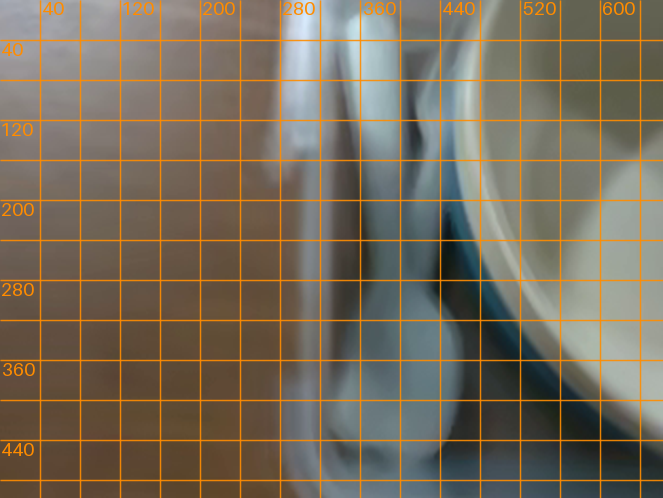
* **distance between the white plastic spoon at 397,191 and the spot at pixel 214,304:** 0.08 meters
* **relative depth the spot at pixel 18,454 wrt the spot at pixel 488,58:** 0.05 meters
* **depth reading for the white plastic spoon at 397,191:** 0.25 meters
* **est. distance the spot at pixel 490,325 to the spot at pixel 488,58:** 0.10 meters
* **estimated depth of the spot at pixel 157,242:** 0.25 meters
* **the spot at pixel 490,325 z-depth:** 0.24 meters
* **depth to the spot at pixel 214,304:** 0.24 meters
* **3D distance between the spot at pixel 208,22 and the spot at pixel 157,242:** 0.09 meters
